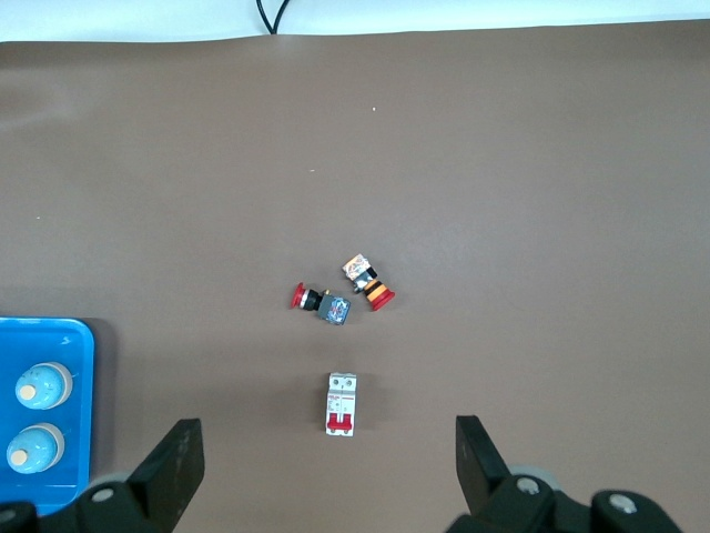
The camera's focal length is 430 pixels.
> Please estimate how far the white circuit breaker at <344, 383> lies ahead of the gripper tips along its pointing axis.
389 mm.
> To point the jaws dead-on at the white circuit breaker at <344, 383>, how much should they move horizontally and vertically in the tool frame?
3 mm left, 138 mm down.
